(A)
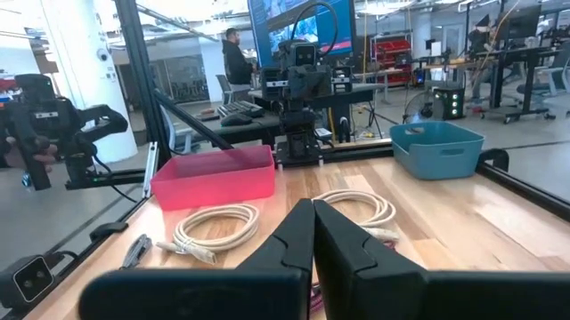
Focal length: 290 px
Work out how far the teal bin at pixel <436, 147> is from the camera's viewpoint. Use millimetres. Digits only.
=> 561
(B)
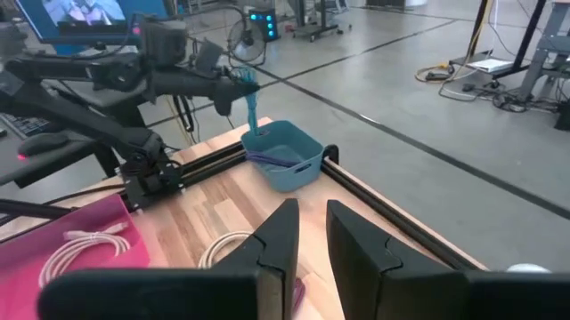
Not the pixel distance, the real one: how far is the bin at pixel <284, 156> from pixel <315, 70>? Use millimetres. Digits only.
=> 3334
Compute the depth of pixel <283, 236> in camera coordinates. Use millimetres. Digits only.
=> 75
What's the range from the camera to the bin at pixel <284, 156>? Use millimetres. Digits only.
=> 794
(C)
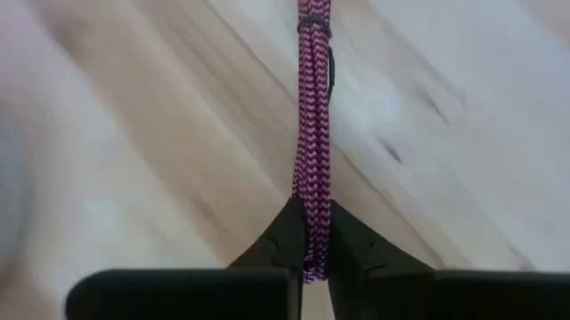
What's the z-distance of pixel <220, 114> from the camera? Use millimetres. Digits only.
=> 143
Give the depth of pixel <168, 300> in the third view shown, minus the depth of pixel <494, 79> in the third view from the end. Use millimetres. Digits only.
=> -4482
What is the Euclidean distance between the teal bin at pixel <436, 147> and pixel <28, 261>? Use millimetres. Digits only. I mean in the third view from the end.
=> 670
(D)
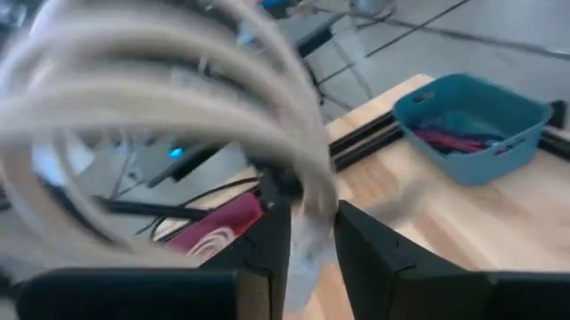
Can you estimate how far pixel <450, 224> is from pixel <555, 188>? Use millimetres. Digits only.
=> 140
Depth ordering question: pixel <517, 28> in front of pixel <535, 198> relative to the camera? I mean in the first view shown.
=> No.
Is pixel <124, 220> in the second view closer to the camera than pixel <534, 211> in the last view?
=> No.
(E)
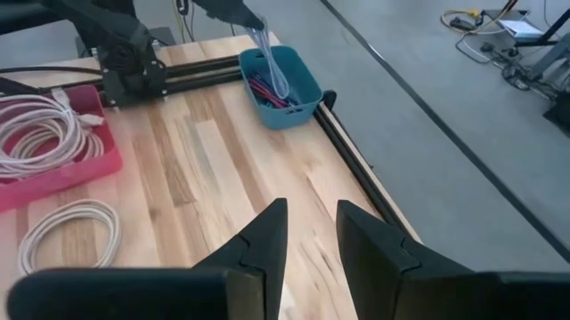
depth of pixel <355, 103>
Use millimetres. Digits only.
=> 2100
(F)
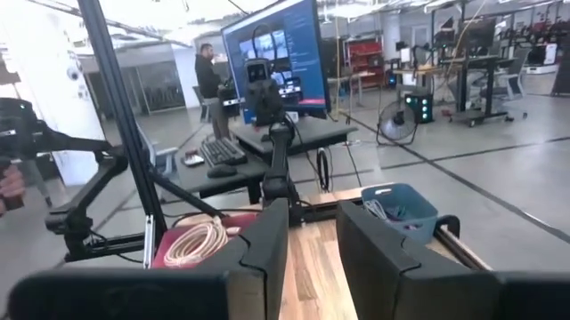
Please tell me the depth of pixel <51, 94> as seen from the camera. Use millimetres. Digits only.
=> 3033
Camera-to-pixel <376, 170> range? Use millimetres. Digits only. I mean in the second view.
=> 2103
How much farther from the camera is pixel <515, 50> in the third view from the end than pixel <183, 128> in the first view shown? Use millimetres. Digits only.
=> 1329
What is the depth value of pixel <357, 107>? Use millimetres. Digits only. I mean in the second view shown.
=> 2929
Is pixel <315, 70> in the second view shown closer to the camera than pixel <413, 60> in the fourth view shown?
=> No.
